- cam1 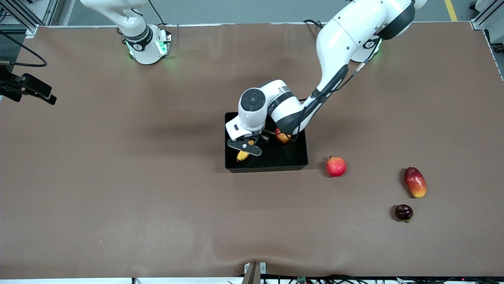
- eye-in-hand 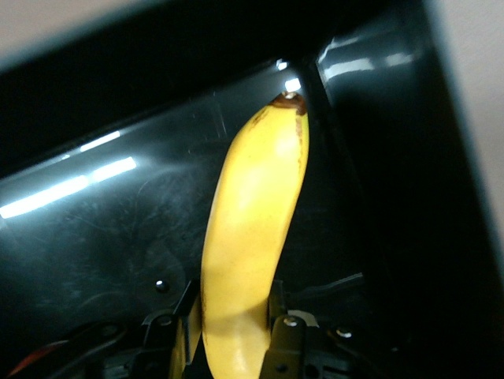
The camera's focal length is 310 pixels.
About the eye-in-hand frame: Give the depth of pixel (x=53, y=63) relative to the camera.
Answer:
I'd say 4.3 inches.
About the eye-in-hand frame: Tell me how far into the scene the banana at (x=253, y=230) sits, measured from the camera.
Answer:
The banana at (x=253, y=230) sits about 4.9 inches away.
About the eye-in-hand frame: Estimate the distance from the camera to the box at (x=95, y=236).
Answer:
It's 7.9 inches away.
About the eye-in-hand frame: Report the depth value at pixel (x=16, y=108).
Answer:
Maybe 5.2 inches.
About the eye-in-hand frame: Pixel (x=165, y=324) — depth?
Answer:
Close to 4.6 inches.
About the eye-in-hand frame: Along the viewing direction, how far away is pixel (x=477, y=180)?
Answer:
Close to 5.0 inches.
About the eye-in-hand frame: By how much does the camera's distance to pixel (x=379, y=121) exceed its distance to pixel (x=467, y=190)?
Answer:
It's 1.4 inches deeper.
